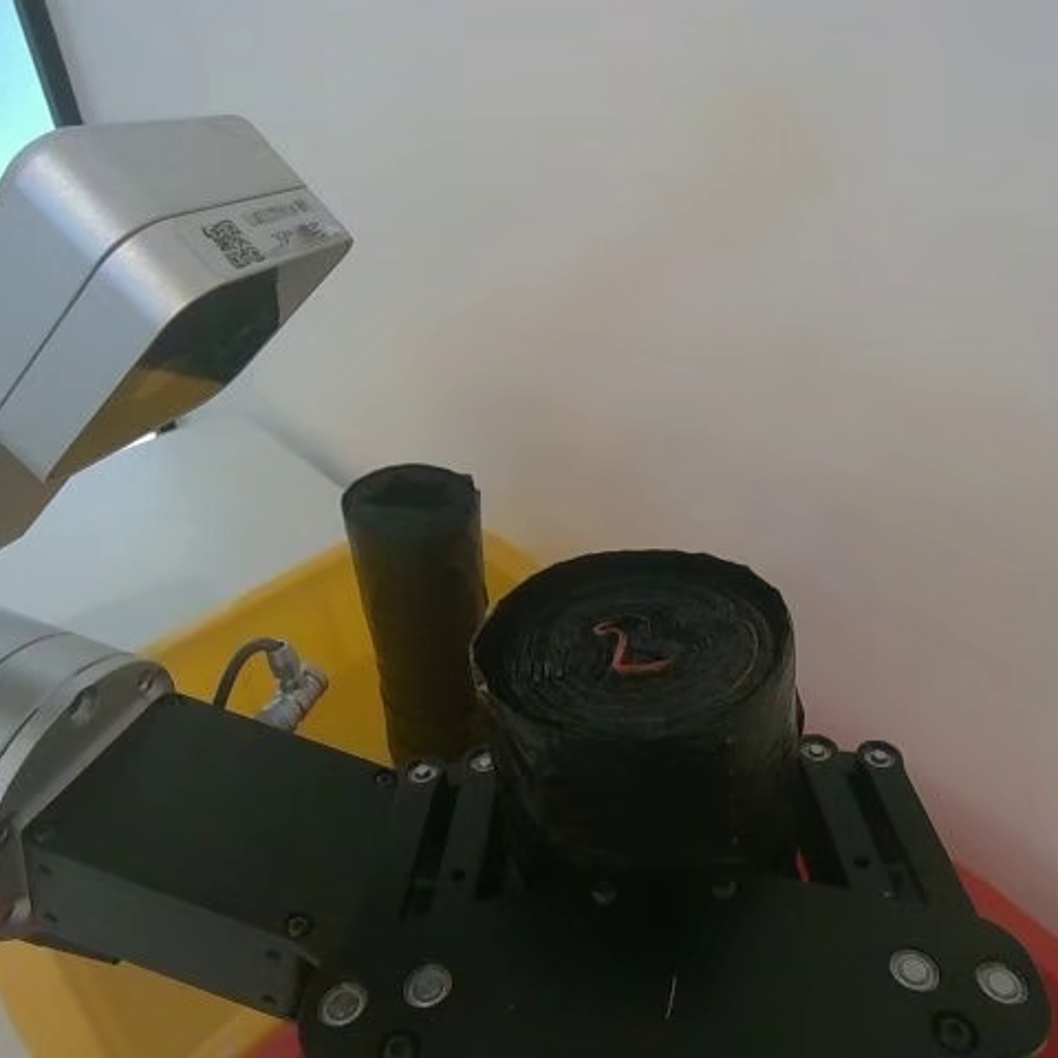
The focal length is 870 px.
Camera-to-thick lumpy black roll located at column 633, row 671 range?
0.126 meters
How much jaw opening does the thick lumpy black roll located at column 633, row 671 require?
0.043 meters
